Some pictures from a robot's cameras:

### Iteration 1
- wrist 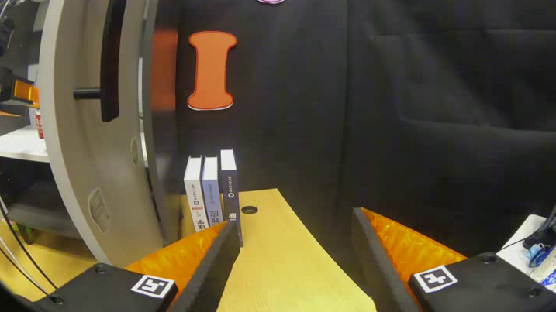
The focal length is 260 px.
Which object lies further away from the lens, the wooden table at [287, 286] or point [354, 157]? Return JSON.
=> {"value": "point [354, 157]"}
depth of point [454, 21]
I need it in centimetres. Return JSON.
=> {"value_cm": 58.7}

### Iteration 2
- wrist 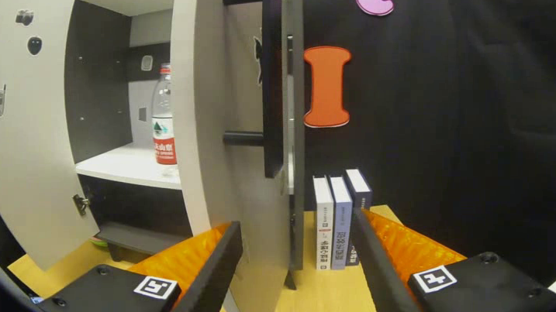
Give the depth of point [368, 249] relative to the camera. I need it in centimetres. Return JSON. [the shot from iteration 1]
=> {"value_cm": 11.2}
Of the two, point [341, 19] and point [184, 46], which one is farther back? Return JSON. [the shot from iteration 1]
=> {"value": "point [341, 19]"}
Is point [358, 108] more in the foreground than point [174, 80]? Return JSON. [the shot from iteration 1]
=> {"value": false}
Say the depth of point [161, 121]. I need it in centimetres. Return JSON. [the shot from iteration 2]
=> {"value_cm": 40.2}
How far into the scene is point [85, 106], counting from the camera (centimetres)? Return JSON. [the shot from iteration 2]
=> {"value_cm": 49.0}
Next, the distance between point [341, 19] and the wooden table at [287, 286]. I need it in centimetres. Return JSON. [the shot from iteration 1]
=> {"value_cm": 115.4}
